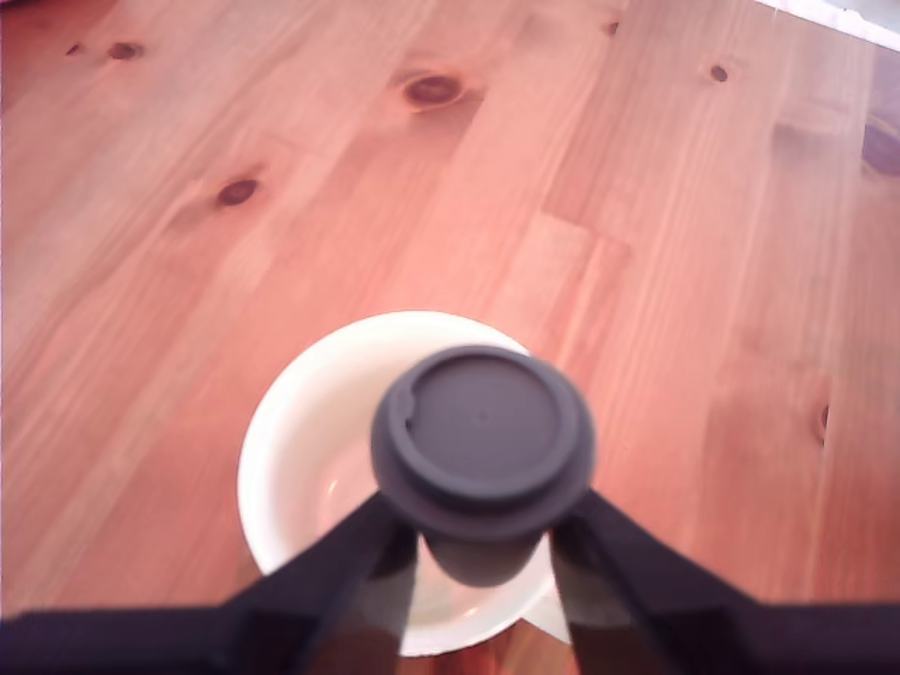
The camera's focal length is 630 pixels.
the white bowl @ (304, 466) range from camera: 16.9 cm
